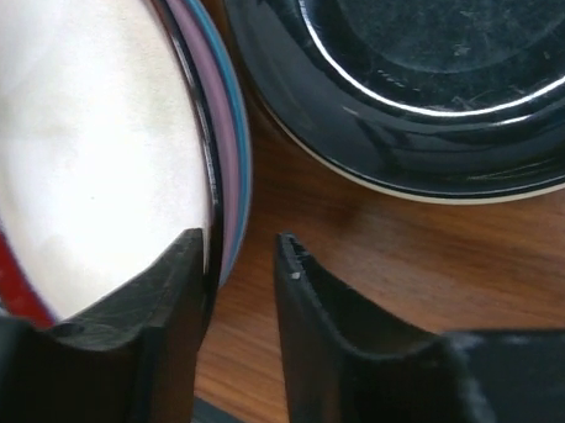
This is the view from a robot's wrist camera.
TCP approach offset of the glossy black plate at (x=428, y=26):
5cm
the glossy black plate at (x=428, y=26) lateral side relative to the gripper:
right
